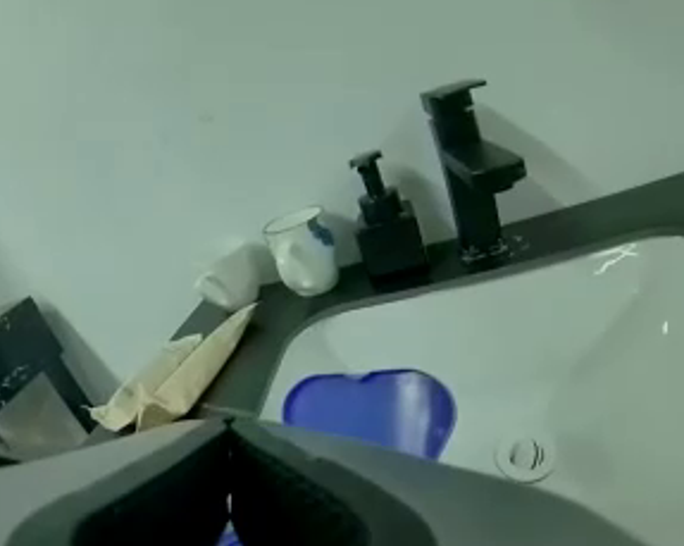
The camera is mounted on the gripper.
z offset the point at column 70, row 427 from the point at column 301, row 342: 314 mm
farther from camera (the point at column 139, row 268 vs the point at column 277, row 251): The point at column 139, row 268
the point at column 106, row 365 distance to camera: 611 mm
